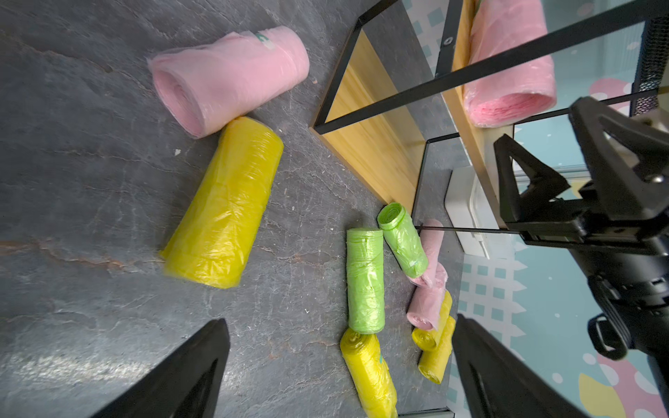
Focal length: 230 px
(1) If a caption for this image read 'the pink roll at (212, 82) is on the right, the green roll at (366, 302) is on the left', would the caption contain an error?
[A] no
[B] yes
Solution: B
(2) If the image were rotated by 180 degrees, would the green roll at (366, 302) lie to the left or right of the pink roll at (212, 82)?
[A] right
[B] left
Solution: B
(3) Which of the green roll at (366, 302) or the pink roll at (212, 82) would a wiper moving downward from the image's top border reach sooner?
[A] the green roll
[B] the pink roll
Solution: B
